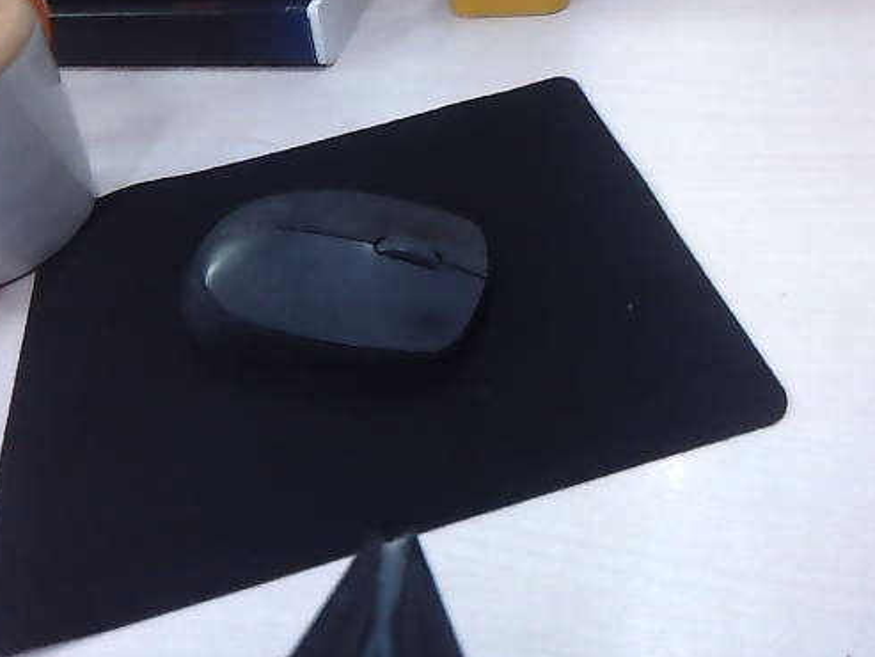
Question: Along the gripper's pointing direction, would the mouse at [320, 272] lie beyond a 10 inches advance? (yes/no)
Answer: No.

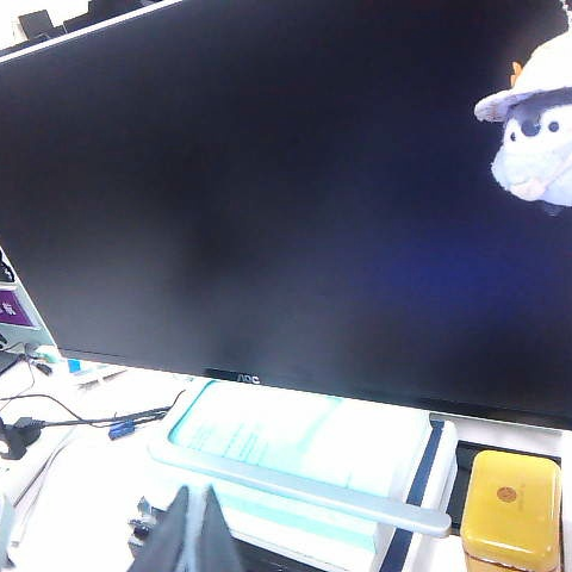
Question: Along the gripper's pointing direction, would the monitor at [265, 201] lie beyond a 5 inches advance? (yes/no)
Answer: Yes.

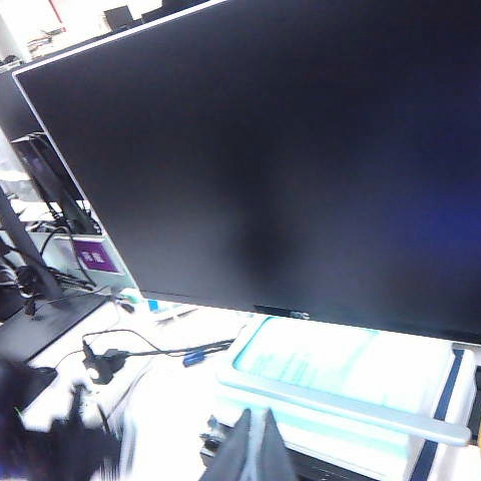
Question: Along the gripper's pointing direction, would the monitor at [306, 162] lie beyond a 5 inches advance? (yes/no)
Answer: Yes.

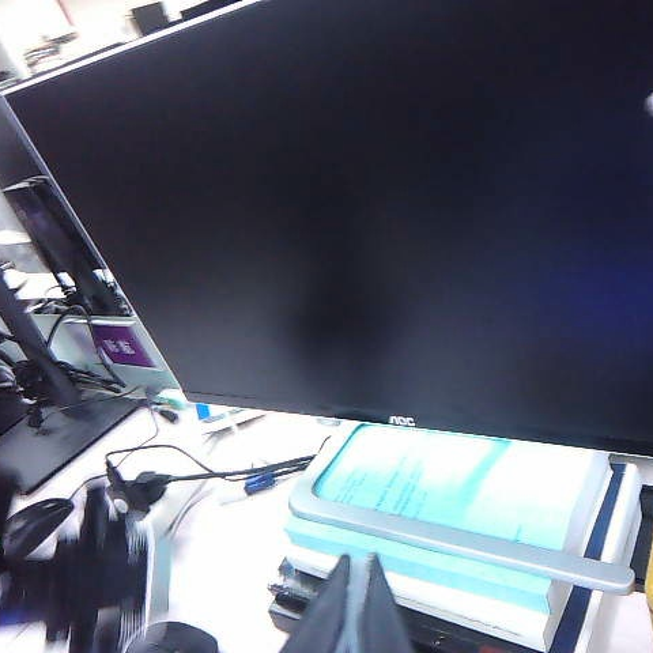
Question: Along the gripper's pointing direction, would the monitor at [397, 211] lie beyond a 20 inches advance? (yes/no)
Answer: No.

